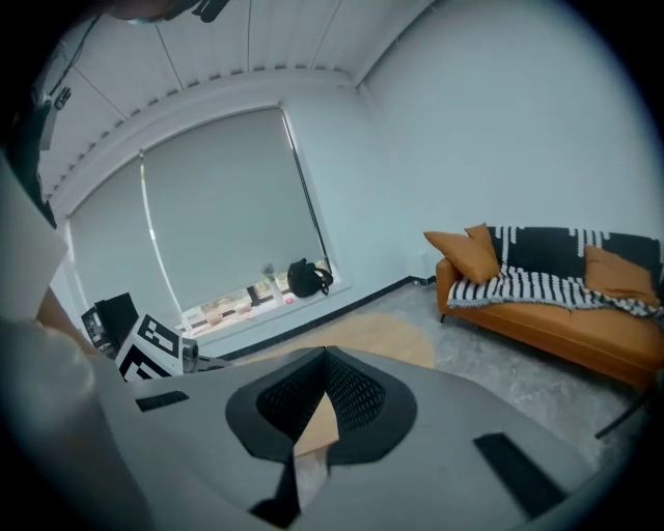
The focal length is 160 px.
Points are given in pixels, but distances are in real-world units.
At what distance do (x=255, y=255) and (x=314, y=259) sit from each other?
0.621 metres

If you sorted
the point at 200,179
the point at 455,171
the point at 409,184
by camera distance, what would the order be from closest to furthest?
the point at 455,171 < the point at 200,179 < the point at 409,184

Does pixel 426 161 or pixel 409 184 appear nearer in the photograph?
pixel 426 161

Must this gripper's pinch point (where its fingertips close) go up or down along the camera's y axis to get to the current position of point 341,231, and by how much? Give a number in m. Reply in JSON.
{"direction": "up", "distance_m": 0.410}

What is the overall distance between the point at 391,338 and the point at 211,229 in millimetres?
1688

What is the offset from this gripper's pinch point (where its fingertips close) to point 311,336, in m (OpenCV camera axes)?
(-0.076, 0.281, 0.620)

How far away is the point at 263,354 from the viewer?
52.12 inches

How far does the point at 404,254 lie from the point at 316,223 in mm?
1121

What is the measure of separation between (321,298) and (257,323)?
0.650m

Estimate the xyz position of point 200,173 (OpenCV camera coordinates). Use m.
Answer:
(-1.270, -0.938, 1.158)

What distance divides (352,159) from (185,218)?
1.797 metres

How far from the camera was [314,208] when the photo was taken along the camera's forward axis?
156.7 centimetres

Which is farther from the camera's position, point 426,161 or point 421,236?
point 421,236

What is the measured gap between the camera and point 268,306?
148.1 centimetres

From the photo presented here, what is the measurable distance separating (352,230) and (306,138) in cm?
104.4

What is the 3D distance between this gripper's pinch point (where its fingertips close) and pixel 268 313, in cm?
143.9

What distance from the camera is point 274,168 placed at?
4.668 feet

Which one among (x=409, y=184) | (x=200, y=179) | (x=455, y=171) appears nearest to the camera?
(x=455, y=171)

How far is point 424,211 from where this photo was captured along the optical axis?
1474mm

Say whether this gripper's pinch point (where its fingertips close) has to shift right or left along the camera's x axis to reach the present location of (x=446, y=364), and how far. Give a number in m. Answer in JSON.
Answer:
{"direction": "right", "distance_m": 0.712}

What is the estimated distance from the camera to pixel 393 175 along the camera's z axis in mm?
1638

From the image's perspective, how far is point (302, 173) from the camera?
1517 millimetres

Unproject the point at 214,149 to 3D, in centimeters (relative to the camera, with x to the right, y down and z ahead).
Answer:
(-117.0, -121.0, 116.1)

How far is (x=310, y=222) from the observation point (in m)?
1.644

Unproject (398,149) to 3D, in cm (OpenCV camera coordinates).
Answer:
(77.8, -131.1, 141.2)

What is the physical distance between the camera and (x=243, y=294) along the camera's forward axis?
63.33 inches
